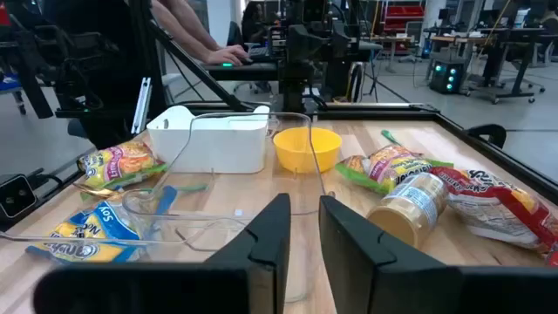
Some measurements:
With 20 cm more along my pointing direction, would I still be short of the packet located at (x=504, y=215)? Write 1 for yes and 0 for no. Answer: 0
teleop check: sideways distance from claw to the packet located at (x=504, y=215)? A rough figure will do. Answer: Approximately 22 cm to the right.
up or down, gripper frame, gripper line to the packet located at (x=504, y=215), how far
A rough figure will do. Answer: It's 10 cm down.
